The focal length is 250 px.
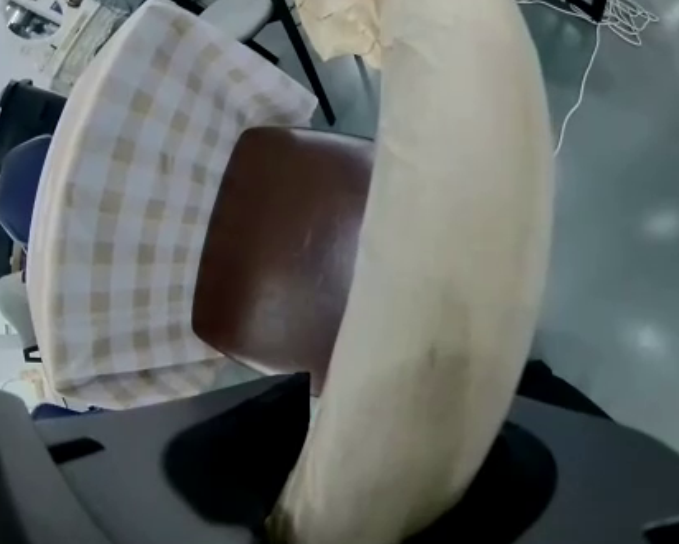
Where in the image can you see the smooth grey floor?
(664, 225)

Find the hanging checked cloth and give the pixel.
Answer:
[119, 210]

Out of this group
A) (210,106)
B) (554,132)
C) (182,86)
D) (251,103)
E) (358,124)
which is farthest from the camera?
(358,124)

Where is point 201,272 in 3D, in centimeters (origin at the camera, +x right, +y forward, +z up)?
(-25.7, 44.0, -0.4)

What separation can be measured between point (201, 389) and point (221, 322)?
8.66 inches

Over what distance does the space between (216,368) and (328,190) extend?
0.497 metres

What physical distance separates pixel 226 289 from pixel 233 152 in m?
0.261

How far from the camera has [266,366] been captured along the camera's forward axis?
15.03 inches

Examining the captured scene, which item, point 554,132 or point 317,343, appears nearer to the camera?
point 317,343

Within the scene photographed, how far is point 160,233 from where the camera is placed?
0.372 meters

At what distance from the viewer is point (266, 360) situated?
382 mm

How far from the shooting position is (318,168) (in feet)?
1.209

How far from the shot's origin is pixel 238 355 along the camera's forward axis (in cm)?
40.0

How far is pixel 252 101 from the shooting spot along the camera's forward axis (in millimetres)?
436

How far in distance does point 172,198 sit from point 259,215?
0.157 meters

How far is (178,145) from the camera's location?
1.151 feet

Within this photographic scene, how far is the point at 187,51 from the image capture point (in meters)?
0.286

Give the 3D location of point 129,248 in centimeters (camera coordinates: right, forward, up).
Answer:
(-32.9, 33.0, 3.3)

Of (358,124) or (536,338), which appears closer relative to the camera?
(536,338)
